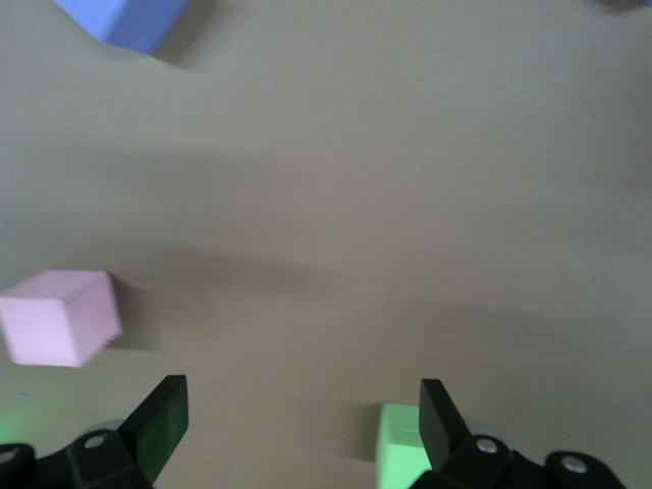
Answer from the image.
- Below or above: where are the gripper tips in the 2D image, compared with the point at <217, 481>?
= Above.
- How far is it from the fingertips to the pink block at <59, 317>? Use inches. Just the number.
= 9.8
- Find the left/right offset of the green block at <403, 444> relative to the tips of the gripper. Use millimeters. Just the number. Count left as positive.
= -72
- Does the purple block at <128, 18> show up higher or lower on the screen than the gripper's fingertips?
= Higher.
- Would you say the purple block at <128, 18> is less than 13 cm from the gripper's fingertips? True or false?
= False.
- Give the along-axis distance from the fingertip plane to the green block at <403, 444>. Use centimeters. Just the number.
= 15.0
